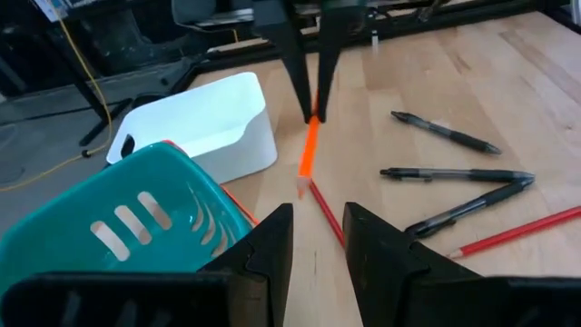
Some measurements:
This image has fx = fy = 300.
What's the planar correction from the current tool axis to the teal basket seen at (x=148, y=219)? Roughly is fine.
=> Slide 7 inches left and 5 inches down.
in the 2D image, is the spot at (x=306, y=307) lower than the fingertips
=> Yep.
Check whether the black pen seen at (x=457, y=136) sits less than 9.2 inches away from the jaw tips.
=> nope
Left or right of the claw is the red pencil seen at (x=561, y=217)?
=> I'd say right.
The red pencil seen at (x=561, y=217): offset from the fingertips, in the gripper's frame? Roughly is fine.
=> It's 8 inches right, 3 inches down and 5 inches forward.
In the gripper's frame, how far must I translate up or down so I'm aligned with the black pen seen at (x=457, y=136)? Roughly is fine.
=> The up/down offset of the black pen seen at (x=457, y=136) from the tool axis, in the tool frame, is 1 inch down.
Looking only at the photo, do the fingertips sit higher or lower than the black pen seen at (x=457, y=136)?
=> The fingertips are lower in the photo.
